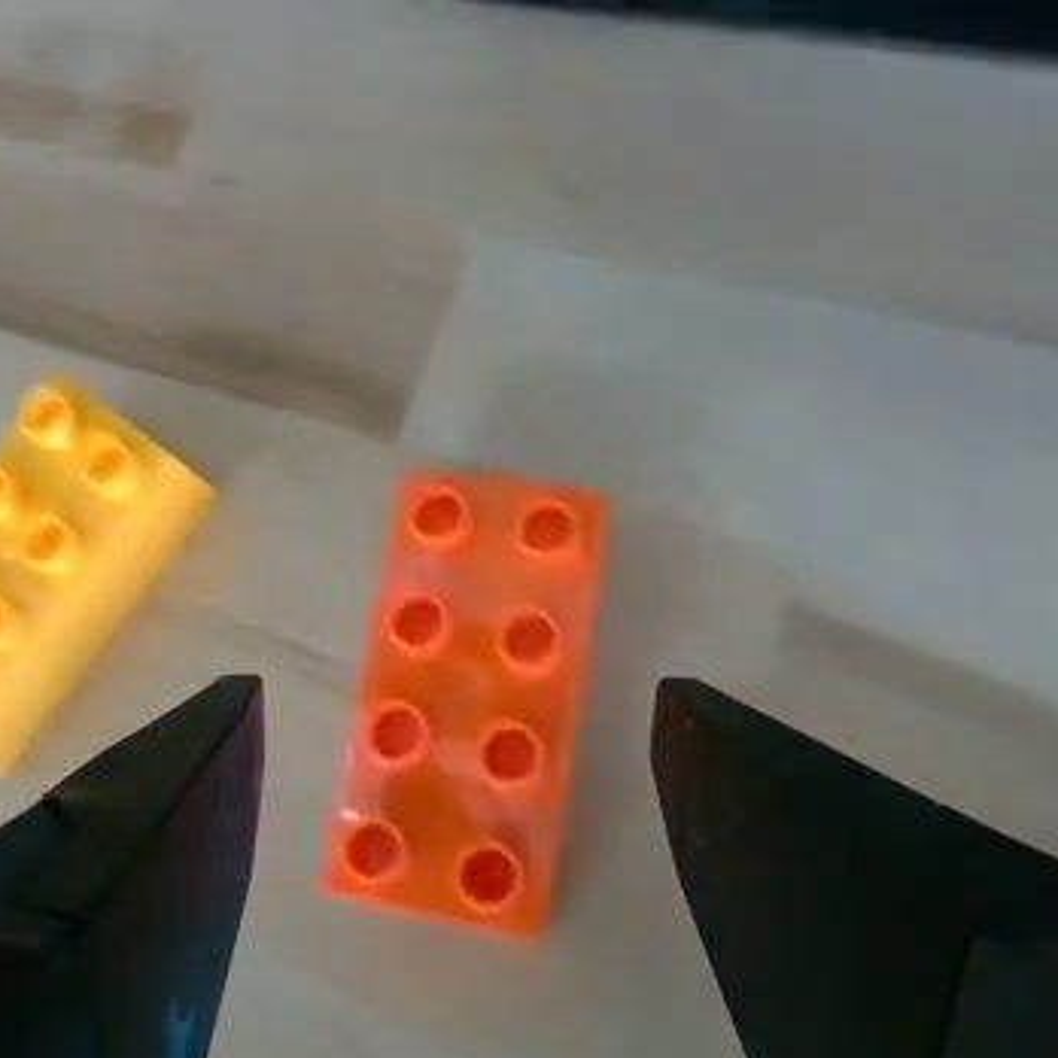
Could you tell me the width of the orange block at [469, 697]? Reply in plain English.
The span of the orange block at [469, 697] from edge to edge is 1.2 inches.
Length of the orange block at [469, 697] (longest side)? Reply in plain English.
The actual length of the orange block at [469, 697] is close to 2.5 inches.
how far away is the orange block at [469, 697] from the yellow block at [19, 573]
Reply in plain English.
A straight line from the yellow block at [19, 573] to the orange block at [469, 697] would be 3.1 inches long.
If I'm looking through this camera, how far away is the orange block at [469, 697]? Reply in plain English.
From the lens, the orange block at [469, 697] is about 5.5 inches away.
